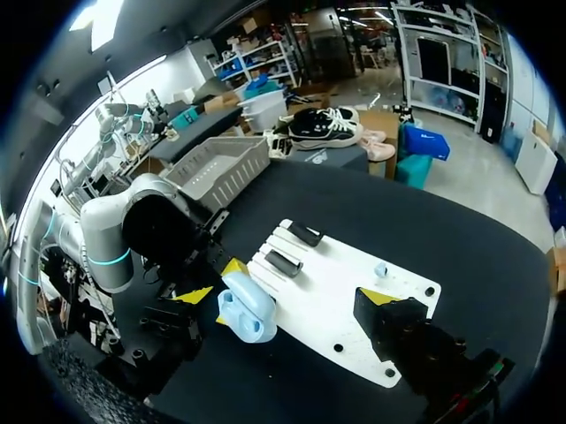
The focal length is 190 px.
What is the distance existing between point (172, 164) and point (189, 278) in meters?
1.18

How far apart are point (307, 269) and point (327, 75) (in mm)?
5056

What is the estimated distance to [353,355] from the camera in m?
0.18

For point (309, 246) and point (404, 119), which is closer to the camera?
point (309, 246)

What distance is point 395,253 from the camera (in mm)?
252

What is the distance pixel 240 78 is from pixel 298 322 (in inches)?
184.23

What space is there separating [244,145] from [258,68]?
3.69 meters

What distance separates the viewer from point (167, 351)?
0.05 m

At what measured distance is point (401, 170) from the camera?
942 millimetres

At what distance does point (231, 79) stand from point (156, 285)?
4823 millimetres

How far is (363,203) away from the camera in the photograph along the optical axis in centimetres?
32.9

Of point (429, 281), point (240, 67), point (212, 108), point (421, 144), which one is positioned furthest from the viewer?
point (240, 67)

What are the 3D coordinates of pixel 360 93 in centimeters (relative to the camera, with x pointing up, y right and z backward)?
(237.6, 135.3, -264.5)

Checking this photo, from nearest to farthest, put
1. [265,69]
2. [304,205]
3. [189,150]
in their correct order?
[304,205]
[189,150]
[265,69]

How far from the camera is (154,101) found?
4.059ft

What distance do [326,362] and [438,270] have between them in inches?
8.28

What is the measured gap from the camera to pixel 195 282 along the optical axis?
0.588 feet

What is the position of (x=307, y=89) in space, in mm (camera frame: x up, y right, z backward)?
(1927, 297, -2210)

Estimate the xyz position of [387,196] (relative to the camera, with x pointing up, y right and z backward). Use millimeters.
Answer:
(49, 195, -321)

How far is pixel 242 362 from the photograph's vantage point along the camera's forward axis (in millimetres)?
216

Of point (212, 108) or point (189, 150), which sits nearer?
point (189, 150)

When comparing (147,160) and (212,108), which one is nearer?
(212,108)

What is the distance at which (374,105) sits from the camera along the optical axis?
85.43 inches
